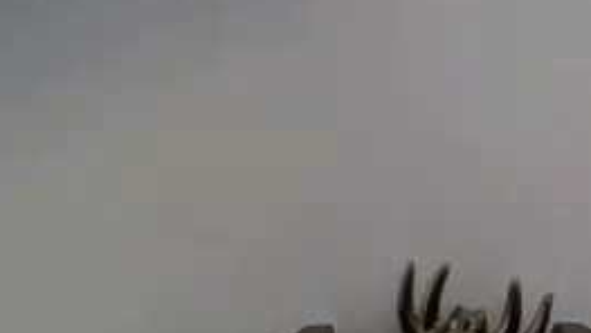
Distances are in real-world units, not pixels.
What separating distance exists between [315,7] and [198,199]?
3.6cm

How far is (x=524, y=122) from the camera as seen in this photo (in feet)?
0.362

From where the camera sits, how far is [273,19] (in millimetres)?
119

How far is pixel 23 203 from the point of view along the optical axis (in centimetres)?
11.2

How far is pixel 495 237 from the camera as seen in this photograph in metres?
0.105

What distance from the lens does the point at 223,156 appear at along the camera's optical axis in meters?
0.112

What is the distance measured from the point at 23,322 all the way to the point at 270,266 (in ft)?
0.117

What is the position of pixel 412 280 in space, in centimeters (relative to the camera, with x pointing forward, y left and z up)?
(10.4, -1.7, -1.6)

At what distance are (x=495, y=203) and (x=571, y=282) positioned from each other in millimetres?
16

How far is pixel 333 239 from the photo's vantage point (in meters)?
0.106

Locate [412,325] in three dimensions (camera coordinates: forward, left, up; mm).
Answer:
(101, -17, -23)

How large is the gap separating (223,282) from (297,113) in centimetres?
2.8

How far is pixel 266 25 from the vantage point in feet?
0.389

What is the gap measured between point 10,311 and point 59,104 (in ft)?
0.105

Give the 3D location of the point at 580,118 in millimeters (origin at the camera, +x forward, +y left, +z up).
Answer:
(110, -44, 7)

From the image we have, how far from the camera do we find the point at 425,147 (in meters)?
0.110

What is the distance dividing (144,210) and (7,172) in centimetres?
2.2

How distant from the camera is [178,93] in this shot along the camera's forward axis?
0.116 meters
